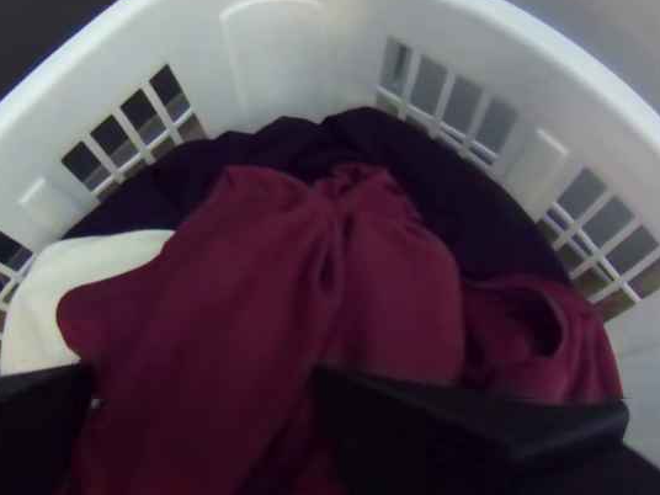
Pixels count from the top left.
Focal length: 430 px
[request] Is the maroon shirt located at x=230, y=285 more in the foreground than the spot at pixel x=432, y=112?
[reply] Yes
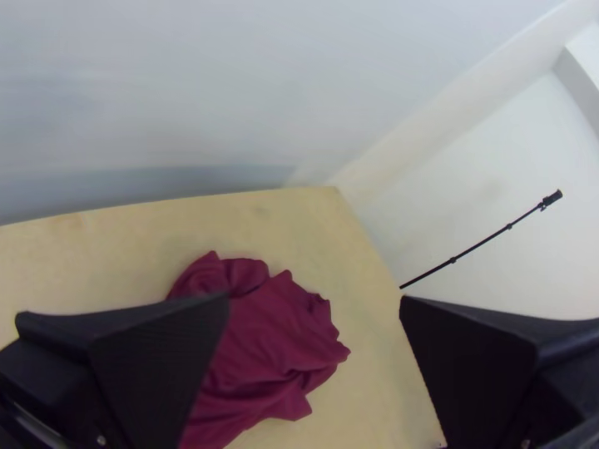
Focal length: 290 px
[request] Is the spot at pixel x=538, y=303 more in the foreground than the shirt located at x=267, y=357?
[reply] No
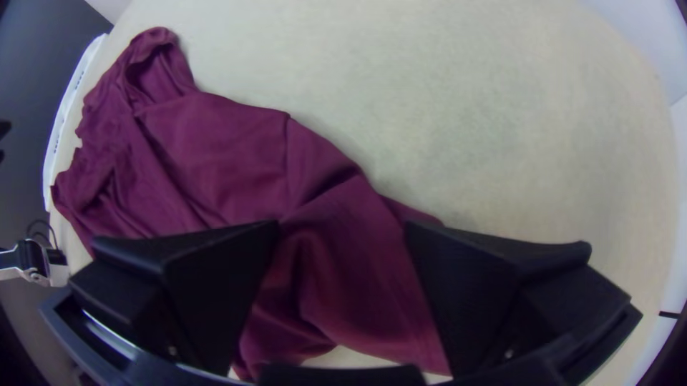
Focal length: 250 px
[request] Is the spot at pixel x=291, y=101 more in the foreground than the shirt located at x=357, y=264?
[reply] No
